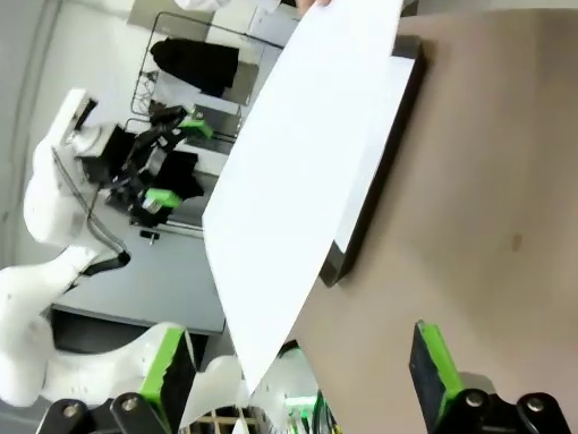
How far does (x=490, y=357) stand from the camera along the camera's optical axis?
0.339m

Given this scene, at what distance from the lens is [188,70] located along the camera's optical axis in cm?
368.7

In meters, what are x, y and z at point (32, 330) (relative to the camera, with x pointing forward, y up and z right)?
(0.693, -0.230, -0.520)

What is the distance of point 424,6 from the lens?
2033mm

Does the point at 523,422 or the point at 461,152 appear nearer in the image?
the point at 523,422

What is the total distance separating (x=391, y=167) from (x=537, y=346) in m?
0.335

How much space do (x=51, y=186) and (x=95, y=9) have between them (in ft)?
13.477

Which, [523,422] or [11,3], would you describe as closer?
[523,422]

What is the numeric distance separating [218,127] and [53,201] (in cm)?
401.7

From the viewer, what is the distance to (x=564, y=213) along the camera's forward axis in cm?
29.5

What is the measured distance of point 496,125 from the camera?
38.8cm

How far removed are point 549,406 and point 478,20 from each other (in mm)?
482

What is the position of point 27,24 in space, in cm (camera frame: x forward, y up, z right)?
(287.8, 173.0, -237.9)

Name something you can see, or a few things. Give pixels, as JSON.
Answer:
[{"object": "sheet", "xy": [307, 141]}]

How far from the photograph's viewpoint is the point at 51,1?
3184mm

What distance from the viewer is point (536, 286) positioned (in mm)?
309

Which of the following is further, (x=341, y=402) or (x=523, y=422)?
(x=341, y=402)

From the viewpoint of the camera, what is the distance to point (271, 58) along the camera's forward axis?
14.157 feet
